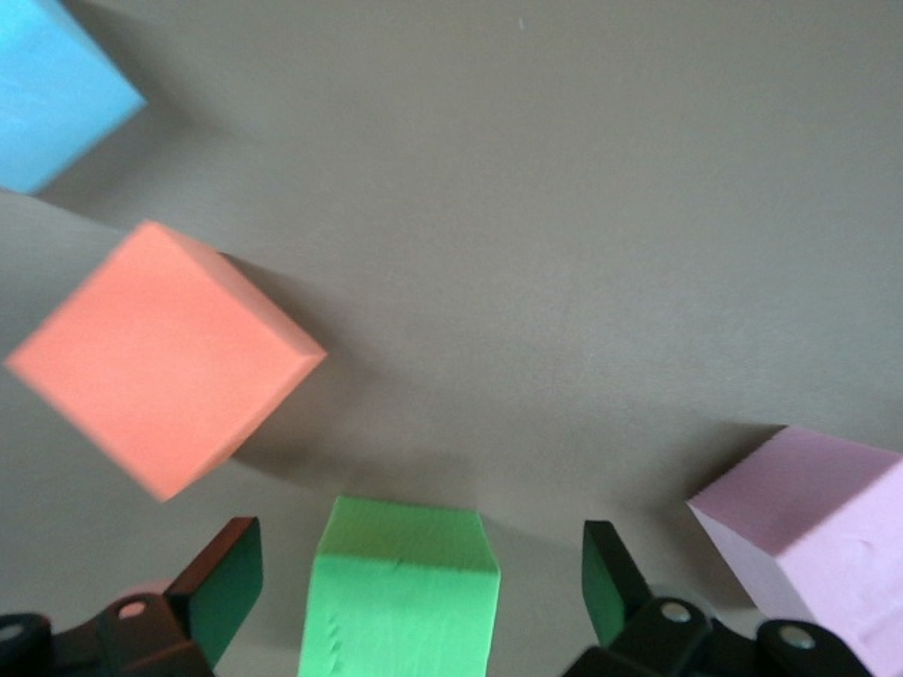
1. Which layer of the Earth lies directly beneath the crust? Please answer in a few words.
The mantle
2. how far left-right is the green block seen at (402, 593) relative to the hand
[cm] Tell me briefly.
Estimate: 0.6 centimetres to the left.
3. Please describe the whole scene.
Several coloured blocks, including blue, orange, green and pink-purple ones, rest on a plain grey surface. The two black fingers of a gripper appear along the lower edge of the view. Soft shadows fall beside the blocks.
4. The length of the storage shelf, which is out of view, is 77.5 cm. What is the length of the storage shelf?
The storage shelf is 77.5 cm long.
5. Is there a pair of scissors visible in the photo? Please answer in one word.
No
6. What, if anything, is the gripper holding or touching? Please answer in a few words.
Nothing is clearly being held
